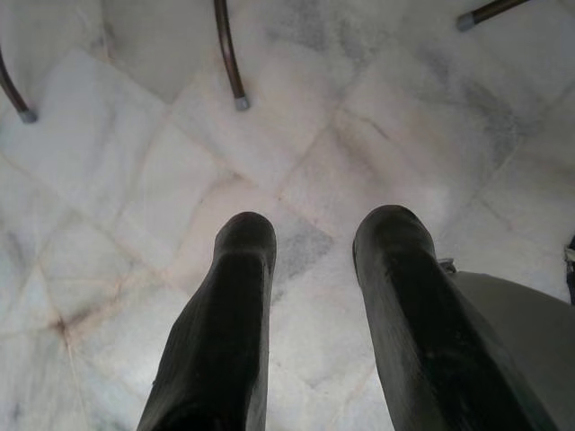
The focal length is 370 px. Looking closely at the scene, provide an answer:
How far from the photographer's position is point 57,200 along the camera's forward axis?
0.728 meters

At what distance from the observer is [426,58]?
618 mm

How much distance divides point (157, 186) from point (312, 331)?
1.252 feet

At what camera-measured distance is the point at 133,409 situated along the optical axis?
0.700m

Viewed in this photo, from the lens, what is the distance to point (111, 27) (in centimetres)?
71.3

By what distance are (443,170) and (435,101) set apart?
0.115 metres

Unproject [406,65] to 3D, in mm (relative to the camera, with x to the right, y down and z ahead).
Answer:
(192, -249, 622)

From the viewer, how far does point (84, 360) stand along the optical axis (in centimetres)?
71.9

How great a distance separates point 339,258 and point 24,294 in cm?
62.7

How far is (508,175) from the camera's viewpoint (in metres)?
0.599

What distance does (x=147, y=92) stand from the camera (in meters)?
0.694

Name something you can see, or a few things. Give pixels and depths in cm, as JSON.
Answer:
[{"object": "pale tiled floor", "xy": [296, 135], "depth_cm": 64.7}]

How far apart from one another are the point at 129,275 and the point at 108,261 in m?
0.052

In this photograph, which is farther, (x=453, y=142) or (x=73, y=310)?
(x=73, y=310)

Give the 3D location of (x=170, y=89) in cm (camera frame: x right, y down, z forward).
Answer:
(-22.2, -23.1, 68.6)

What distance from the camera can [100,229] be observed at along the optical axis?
710 mm

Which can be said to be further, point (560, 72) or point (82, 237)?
point (82, 237)

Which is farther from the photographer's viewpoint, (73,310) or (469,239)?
(73,310)
